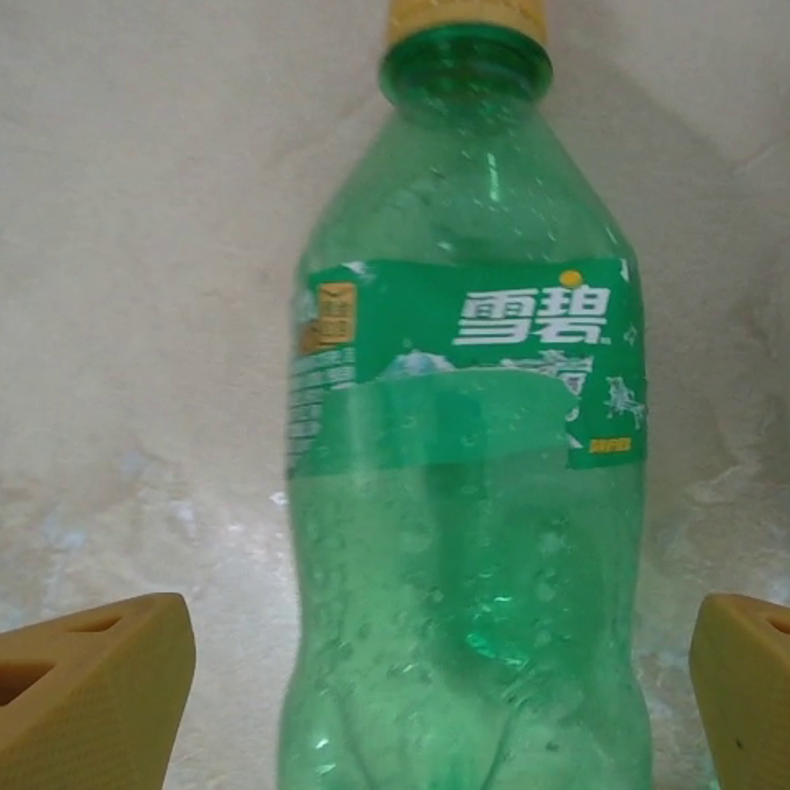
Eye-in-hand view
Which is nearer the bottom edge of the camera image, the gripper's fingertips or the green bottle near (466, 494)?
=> the gripper's fingertips
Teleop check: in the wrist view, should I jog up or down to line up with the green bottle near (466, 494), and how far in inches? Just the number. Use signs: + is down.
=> -0.8
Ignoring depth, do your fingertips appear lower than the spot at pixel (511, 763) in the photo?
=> no
